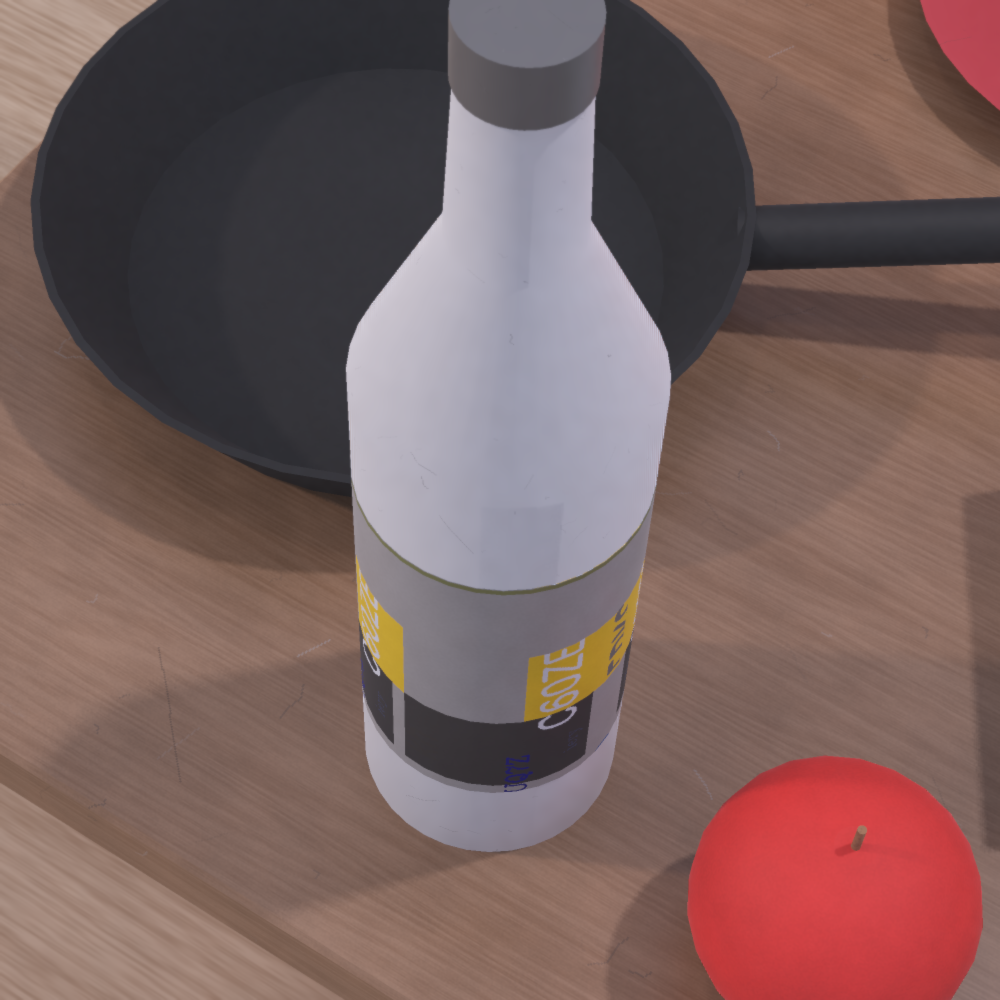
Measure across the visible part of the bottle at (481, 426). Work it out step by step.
True span ≈ 7.3 cm
Edge pixels: (349, 426), (664, 426)
Apparent span = 664 - 349 = 315 px
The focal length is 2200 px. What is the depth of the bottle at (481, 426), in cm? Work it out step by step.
Distance = focal length * true span / apparent span = 2200 * 7.3 / 315 = 51.0 cm
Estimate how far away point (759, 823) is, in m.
0.58
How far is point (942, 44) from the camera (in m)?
0.81
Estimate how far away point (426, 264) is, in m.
0.48
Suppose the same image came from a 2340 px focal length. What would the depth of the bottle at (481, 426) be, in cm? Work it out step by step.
Distance = focal length * true span / apparent span = 2340 * 7.3 / 315 = 54.2 cm
